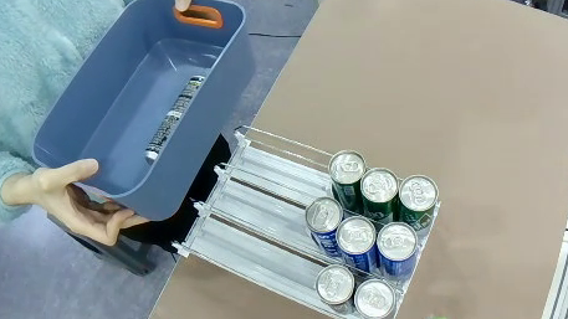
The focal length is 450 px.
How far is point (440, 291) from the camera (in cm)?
65.7
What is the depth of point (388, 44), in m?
0.86
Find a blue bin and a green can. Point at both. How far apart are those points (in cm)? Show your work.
Blue bin: pixel (111, 109), depth ≈ 59.3 cm
Green can: pixel (418, 188), depth ≈ 57.9 cm
Gap across the image ≈ 44.1 cm
Depth gap = 59.3 − 57.9 = 1.4 cm
Total distance = √(gap across the image² + depth gap²) = √(44.1² + 1.4²) = 44.1 cm
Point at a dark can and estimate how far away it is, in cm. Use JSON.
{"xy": [323, 212], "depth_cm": 59.3}
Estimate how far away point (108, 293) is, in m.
1.73
